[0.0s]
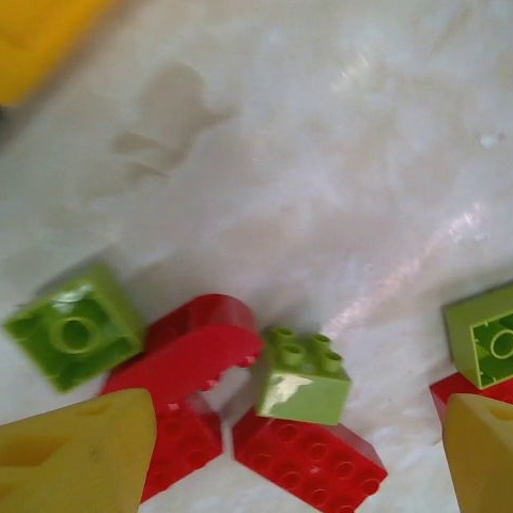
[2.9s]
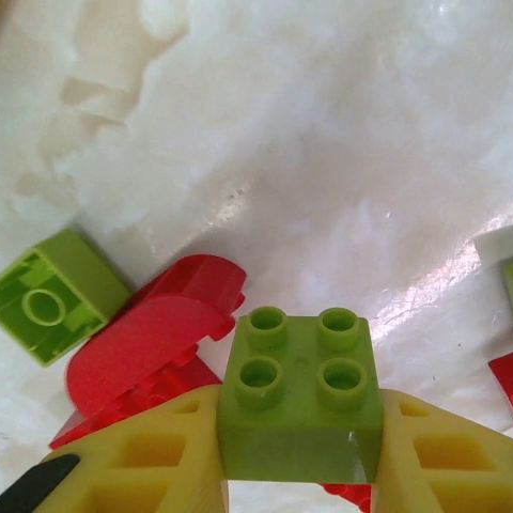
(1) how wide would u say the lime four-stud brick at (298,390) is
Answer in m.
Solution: approx. 0.031 meters
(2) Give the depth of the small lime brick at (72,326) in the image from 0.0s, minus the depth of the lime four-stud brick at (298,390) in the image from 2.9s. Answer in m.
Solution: 0.058 meters
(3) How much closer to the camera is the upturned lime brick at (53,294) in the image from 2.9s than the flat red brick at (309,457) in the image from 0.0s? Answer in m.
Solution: 0.039 meters
